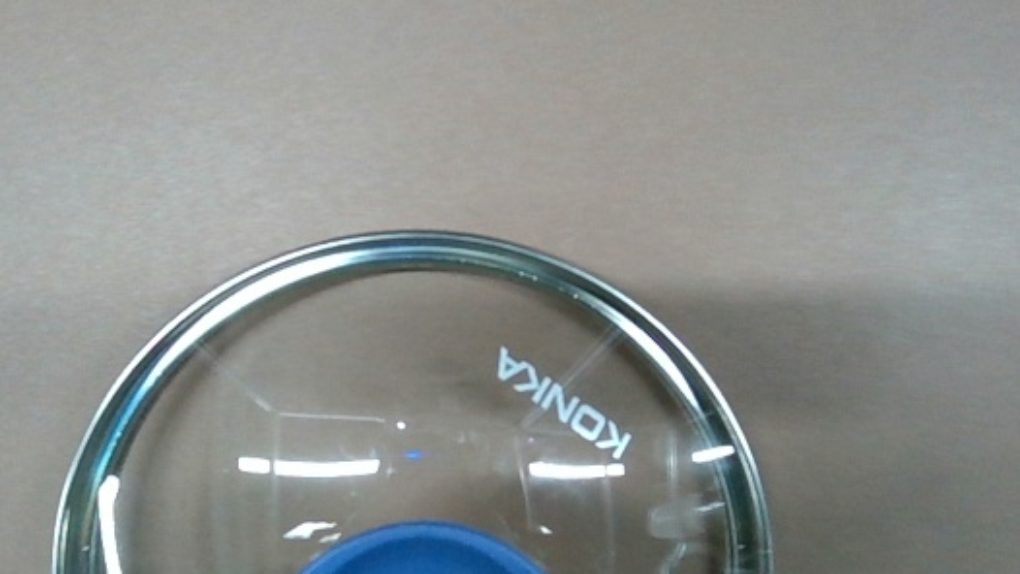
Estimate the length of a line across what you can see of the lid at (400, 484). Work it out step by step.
Physical size ≈ 16.9 cm
Edge pixels: (68, 477), (760, 492)
Size in the image = sqrt((760 - 68)^2 + (492 - 477)^2) = 692 px
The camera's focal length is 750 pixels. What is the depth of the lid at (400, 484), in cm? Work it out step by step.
Depth = focal length * physical size / size in the image = 750 * 16.9 / 692 = 18.3 cm
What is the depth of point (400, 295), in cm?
18.1
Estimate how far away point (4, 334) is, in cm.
18.8
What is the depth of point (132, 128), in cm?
18.0
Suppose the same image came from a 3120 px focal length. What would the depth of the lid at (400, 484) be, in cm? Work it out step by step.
Depth = focal length * physical size / size in the image = 3120 * 16.9 / 692 = 76.2 cm
